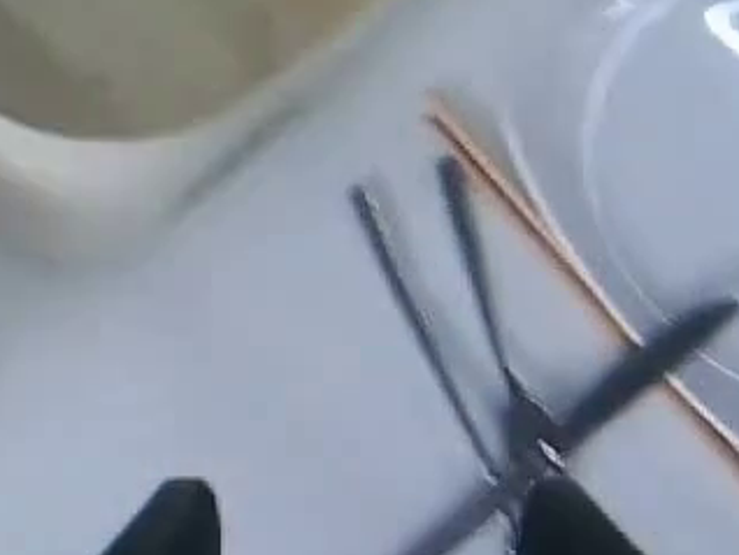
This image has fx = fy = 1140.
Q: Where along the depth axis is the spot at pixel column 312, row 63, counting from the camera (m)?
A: 0.321 metres
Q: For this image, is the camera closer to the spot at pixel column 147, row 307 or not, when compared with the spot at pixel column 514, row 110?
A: yes
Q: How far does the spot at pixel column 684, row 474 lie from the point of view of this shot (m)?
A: 0.458 metres
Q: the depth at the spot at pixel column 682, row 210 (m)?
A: 0.492 metres
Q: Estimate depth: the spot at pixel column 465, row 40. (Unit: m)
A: 0.496 metres
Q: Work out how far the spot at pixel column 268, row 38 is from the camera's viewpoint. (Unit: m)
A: 0.465 metres
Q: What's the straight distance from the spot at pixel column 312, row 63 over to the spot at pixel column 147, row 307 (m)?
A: 0.141 metres
